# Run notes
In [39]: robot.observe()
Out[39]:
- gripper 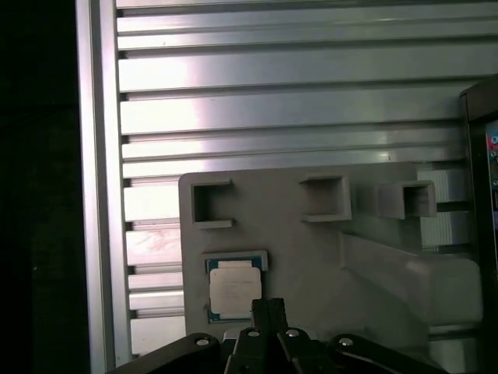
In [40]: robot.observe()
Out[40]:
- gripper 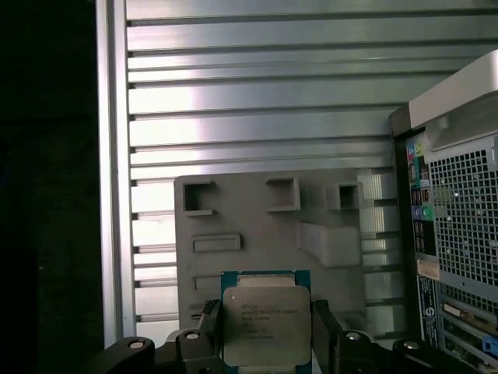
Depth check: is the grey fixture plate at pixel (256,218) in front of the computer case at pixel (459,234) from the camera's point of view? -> No.
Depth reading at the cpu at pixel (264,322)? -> Roughly 150 millimetres.
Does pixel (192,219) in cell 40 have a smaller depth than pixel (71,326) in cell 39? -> Yes.
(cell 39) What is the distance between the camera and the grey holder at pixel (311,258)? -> Roughly 277 millimetres.
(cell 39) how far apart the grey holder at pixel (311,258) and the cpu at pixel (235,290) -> Roughly 74 millimetres.
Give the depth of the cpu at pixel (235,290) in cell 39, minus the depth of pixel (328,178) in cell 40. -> -110 millimetres.
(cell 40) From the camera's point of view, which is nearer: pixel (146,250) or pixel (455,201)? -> Pixel (455,201).
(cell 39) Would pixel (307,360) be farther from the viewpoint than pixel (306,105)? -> No.
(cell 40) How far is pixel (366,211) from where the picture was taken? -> Roughly 373 millimetres.
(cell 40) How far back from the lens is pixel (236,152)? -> Roughly 373 millimetres.
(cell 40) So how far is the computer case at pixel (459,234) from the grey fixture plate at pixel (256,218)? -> Roughly 202 millimetres.
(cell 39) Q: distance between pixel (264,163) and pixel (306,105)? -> Roughly 67 millimetres.
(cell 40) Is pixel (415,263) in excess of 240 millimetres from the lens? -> Yes.
